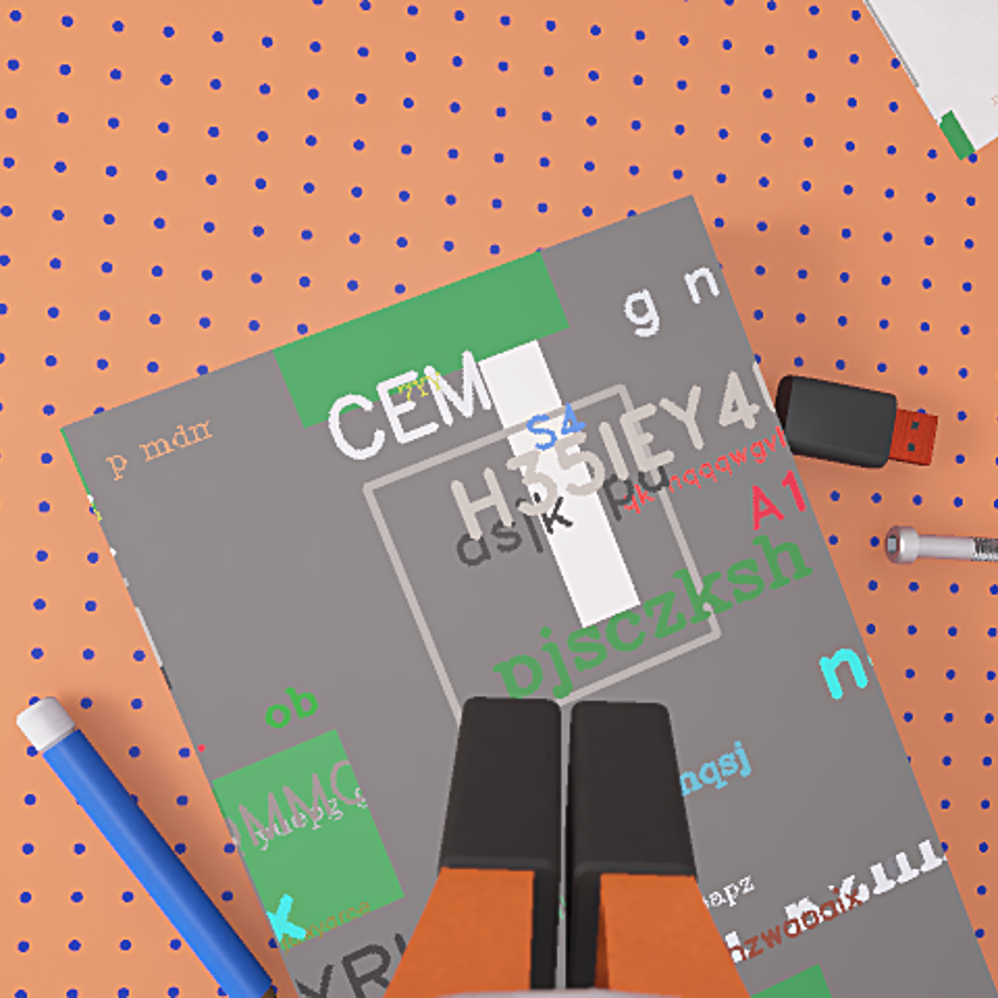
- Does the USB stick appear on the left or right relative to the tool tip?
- For the USB stick, it's right.
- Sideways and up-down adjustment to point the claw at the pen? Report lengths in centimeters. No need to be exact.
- 9 centimeters to the left and 8 centimeters down.
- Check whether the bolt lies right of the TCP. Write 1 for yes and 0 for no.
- 1
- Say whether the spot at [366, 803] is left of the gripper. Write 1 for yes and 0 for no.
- 1
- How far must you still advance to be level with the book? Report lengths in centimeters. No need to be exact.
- About 10 centimeters along the axis.
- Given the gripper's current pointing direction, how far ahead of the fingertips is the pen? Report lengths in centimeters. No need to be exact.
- 8 centimeters or so.
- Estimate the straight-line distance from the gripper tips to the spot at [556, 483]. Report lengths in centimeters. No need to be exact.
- That's about 11 centimeters.
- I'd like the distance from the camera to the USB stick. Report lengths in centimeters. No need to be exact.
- I'd estimate 23 centimeters.
